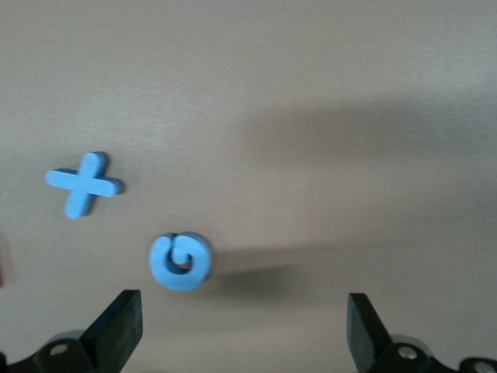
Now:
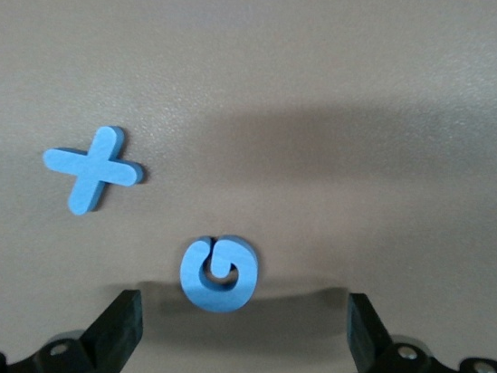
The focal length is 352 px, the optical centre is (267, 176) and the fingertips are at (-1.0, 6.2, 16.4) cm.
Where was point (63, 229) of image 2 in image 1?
[63, 229]
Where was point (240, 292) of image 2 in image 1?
[196, 274]
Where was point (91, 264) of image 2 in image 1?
[86, 256]
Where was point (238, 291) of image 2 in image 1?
[194, 274]
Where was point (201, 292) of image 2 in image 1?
[166, 276]
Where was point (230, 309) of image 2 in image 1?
[189, 287]
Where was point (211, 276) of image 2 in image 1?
[173, 263]
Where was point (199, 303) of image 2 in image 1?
[166, 284]
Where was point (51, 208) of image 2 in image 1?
[52, 214]
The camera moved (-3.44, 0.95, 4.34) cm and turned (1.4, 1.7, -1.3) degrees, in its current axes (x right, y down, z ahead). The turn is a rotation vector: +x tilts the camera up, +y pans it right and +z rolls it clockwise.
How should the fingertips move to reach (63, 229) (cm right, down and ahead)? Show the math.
Same point in image 1: (63, 229)
Lens distortion: small
Without the rotation = (63, 229) rotated by (-1.4, -1.7, 1.3) degrees = (47, 234)
Disparity in x = 47 - 63 = -16 px
Pixels from centre = 47 - 267 = -220 px
Depth = (focal length × move right - pixels from centre × move ahead) / disparity = (352 × (-3.44) - (-220) × 4.34) / (-16) = (-1210.88 - (-954.8)) / (-16) = -256.08 / (-16) = 16.0 cm
Right of the camera = (x - centre x) × depth / focal length = (63 - 267) × 16.0 / 352 = -9.3 cm
Down from the camera = (y - centre y) × depth / focal length = (229 - 176) × 16.0 / 352 = 2.4 cm
Offset = (right, down, depth) - fingertips = (-9.3, 2.4, 16.0) - (-1.0, 6.2, 16.4) = (-8.3, -3.8, -0.4) cm
Between the fingers? no
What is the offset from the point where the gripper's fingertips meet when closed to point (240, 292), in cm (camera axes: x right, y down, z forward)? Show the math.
Same point in image 1: (196, 274)
Lens distortion: small
Without the rotation = (196, 274) rotated by (-1.4, -1.7, 1.3) degrees = (182, 282)
Disparity in x = 182 - 240 = -58 px
Pixels from centre = 182 - 267 = -85 px
Depth = (focal length × move right - pixels from centre × move ahead) / disparity = (352 × (-3.44) - (-85) × 4.34) / (-58) = (-1210.88 - (-368.9)) / (-58) = -841.98 / (-58) = 14.5 cm
Right of the camera = (x - centre x) × depth / focal length = (240 - 267) × 14.5 / 352 = -1.1 cm
Down from the camera = (y - centre y) × depth / focal length = (292 - 176) × 14.5 / 352 = 4.8 cm
Offset = (right, down, depth) - fingertips = (-1.1, 4.8, 14.5) - (-1.0, 6.2, 16.4) = (-0.1, -1.4, -1.9) cm
Between the fingers? maybe
